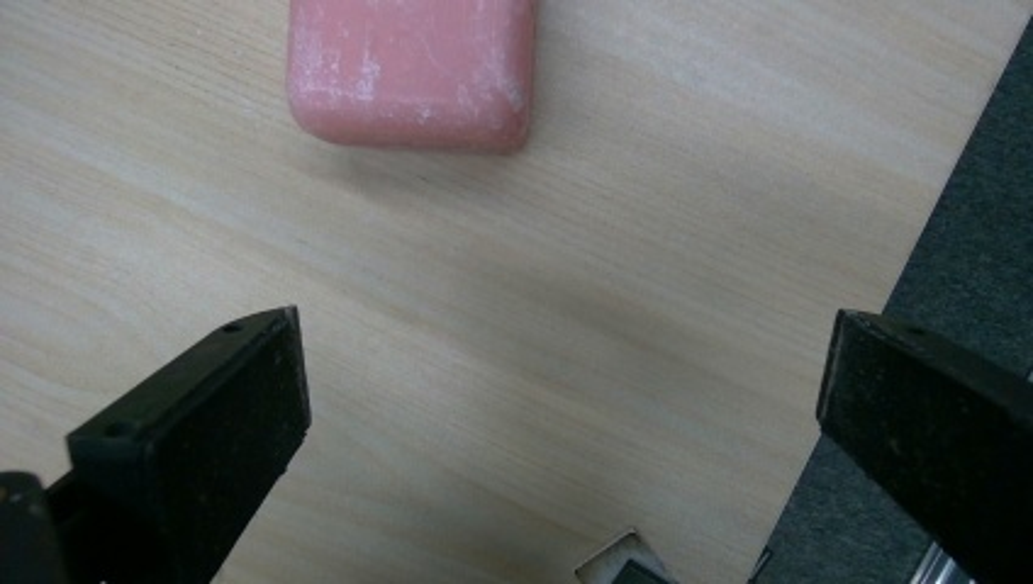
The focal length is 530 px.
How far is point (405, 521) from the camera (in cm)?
15.3
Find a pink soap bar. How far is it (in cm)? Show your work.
Location: (410, 69)
Edges: (288, 75), (532, 75)
Size in the image = 532 - 288 = 244 px
Real size ≈ 5.3 cm
Distance = focal length × real size / size in the image = 530 × 5.3 / 244 = 11.5 cm
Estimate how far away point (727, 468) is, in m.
0.145
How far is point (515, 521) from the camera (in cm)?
15.1
